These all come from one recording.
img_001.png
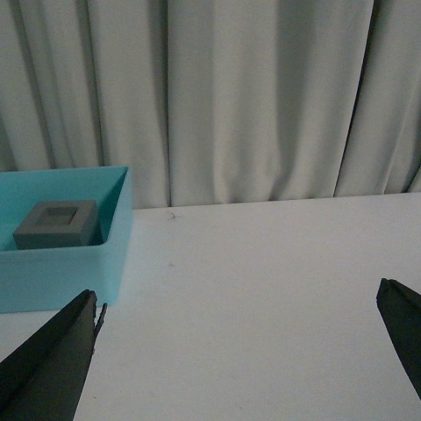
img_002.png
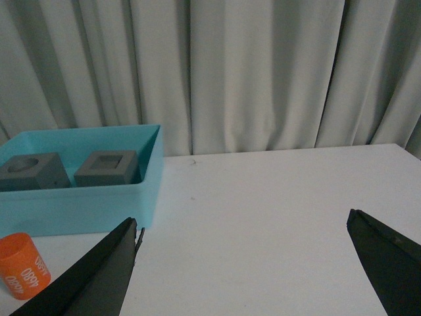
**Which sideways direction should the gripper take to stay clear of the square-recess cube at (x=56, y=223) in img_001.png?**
Right

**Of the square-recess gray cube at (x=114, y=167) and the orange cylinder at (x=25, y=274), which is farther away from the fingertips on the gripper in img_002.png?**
The square-recess gray cube

